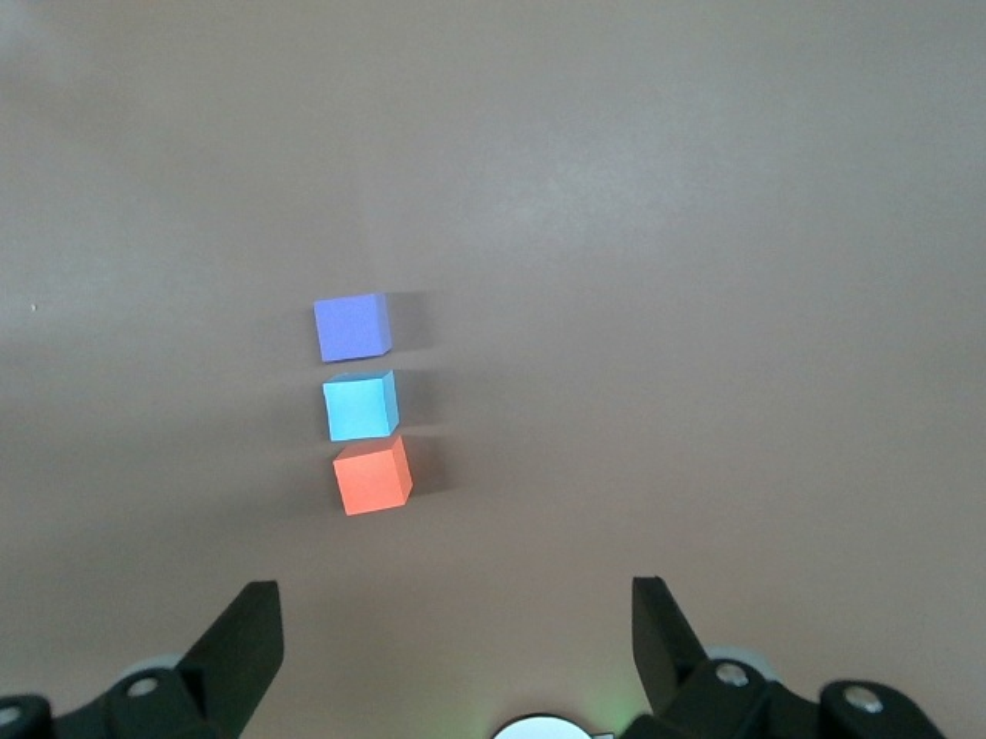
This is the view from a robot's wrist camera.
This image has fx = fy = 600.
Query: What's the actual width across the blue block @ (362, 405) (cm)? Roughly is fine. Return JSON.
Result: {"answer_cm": 7}
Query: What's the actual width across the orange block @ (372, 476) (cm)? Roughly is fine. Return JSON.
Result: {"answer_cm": 7}
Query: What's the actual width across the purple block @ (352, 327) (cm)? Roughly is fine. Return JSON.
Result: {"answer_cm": 7}
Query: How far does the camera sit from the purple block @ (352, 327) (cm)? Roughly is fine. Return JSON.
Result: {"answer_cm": 58}
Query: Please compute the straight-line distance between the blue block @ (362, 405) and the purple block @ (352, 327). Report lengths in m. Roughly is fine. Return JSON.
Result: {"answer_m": 0.08}
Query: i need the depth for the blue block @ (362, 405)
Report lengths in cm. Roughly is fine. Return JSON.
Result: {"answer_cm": 59}
